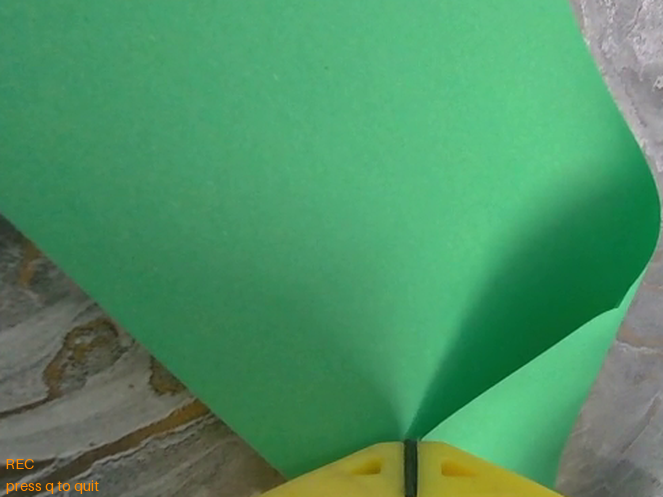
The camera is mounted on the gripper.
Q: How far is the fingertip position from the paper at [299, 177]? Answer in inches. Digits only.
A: 2.1
